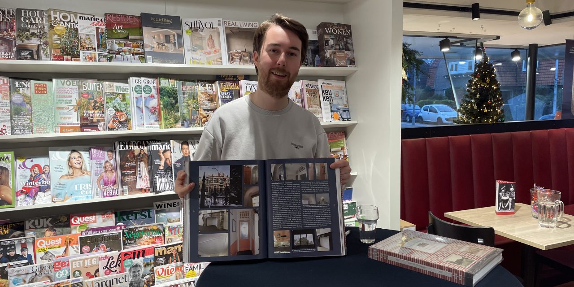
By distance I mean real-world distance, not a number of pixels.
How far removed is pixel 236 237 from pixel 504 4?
603 cm

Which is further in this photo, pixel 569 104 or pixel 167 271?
pixel 569 104

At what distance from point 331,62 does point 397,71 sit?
0.52 metres

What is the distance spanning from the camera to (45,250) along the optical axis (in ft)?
7.02

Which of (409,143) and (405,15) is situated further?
(405,15)

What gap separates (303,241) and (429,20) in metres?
5.28

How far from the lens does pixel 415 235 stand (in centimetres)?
120

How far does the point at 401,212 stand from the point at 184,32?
2417 millimetres

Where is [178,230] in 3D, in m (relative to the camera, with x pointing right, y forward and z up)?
(-0.74, 2.43, -0.59)

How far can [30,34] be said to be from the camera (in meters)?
2.09

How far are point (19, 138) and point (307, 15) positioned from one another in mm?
2161

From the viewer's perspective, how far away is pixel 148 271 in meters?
2.32

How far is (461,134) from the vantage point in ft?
12.1

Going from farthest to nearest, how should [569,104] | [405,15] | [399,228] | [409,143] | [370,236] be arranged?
[569,104]
[405,15]
[409,143]
[399,228]
[370,236]

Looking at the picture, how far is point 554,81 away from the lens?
7.96 m

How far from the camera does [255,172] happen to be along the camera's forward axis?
43.4 inches

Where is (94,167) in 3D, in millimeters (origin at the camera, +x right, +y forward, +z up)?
(-1212, 2256, -148)

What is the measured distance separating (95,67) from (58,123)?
40cm

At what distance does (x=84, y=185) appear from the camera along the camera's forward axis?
222 cm

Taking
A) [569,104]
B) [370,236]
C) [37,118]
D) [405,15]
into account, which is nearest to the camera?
[370,236]

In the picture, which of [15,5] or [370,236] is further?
[15,5]

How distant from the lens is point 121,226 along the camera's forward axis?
2.28 metres

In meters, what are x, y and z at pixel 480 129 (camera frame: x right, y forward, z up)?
(2.03, 3.77, 0.15)
